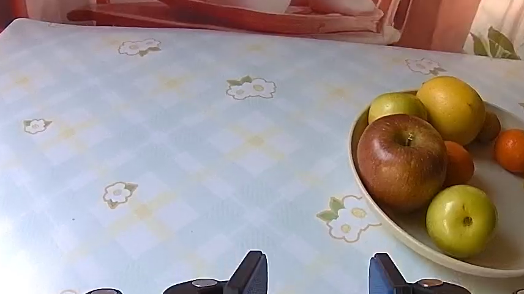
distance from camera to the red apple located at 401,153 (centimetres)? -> Estimated at 26.5cm.
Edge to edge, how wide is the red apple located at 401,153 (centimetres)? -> I'd estimate 5.5cm.
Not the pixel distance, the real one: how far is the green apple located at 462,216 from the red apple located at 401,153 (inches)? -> Best guess: 2.0in.
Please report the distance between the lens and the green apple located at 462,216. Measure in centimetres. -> 25.2cm.
